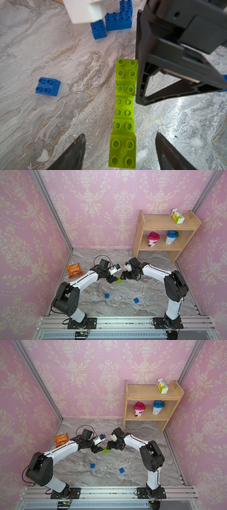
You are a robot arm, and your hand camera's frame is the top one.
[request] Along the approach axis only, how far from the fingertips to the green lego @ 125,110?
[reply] About 49 mm, forward only.
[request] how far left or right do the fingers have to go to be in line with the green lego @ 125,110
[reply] That's 6 mm right.
